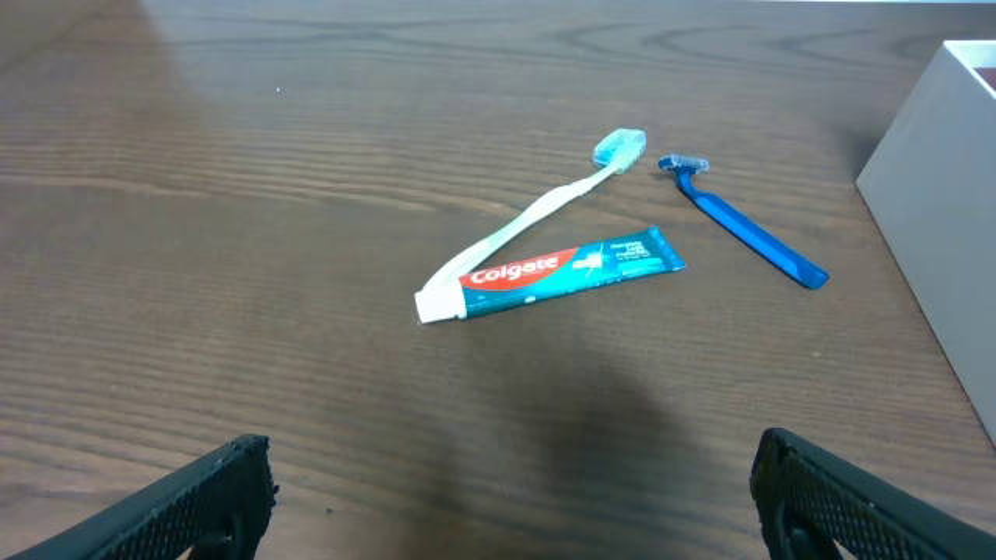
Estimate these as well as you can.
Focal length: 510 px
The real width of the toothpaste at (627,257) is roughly 2.2cm.
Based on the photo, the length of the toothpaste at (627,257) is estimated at 14.2cm.
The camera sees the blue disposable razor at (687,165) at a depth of 32.4cm.
